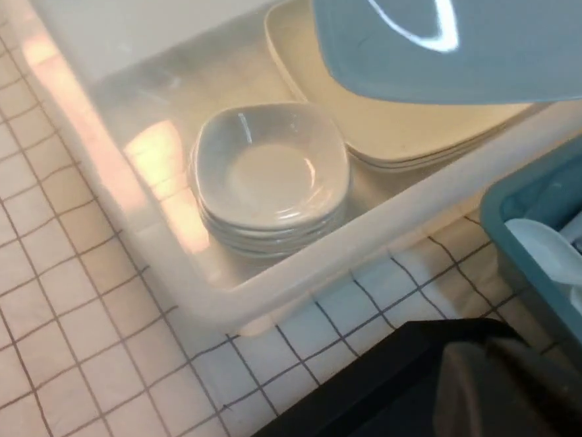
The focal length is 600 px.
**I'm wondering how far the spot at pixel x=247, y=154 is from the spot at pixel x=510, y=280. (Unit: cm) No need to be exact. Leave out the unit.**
24

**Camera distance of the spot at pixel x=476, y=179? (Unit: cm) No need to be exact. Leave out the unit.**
40

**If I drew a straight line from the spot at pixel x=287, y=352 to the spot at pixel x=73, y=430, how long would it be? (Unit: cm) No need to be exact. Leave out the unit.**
18

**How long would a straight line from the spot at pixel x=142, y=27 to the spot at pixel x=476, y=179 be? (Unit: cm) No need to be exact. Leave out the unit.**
39

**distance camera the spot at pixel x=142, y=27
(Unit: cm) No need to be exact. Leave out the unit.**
61

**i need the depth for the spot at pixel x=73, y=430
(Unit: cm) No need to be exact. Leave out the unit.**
46

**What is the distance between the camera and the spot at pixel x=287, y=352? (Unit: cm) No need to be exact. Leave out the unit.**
48

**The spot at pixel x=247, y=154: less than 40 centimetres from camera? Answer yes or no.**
no

